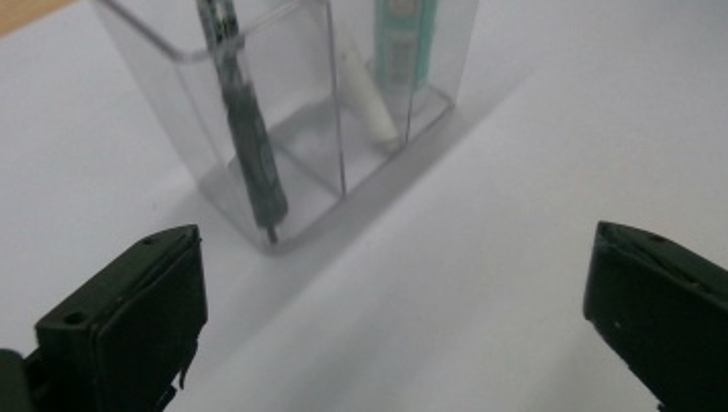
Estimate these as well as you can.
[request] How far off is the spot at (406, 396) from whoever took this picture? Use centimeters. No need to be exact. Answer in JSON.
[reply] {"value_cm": 15}
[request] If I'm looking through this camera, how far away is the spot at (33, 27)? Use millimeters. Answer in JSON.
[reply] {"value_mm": 274}
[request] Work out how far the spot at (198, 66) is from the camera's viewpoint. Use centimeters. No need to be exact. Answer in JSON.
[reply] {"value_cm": 10}
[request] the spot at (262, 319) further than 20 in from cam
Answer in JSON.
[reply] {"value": false}
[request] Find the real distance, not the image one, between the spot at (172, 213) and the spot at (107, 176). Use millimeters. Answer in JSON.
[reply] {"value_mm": 43}
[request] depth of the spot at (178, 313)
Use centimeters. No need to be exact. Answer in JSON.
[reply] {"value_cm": 8}
